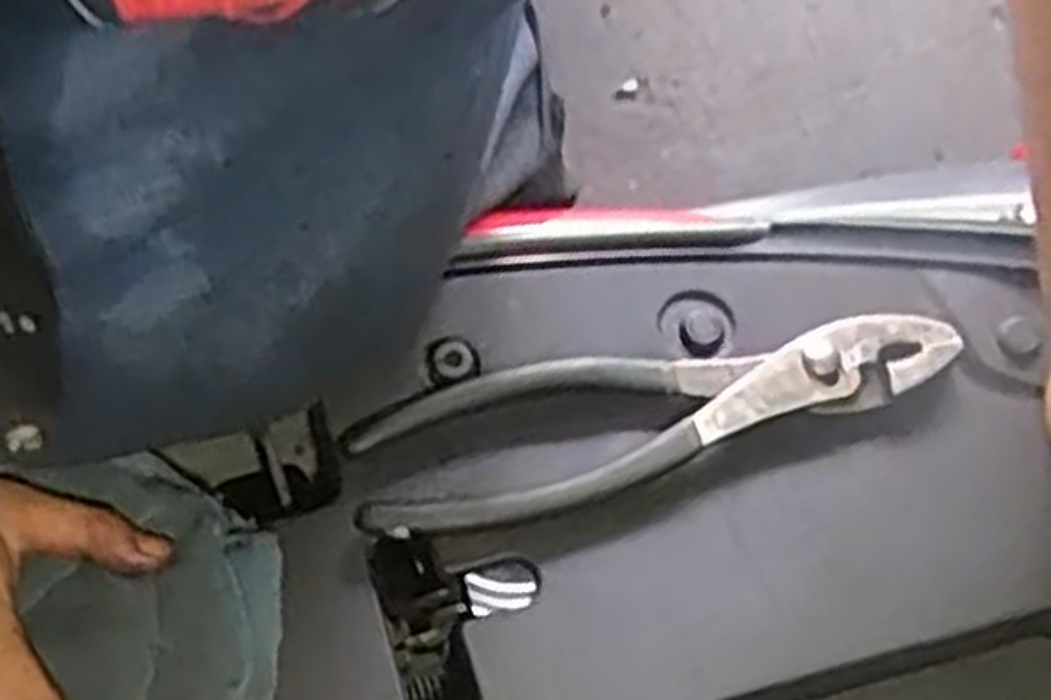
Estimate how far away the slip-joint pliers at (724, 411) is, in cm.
50.2
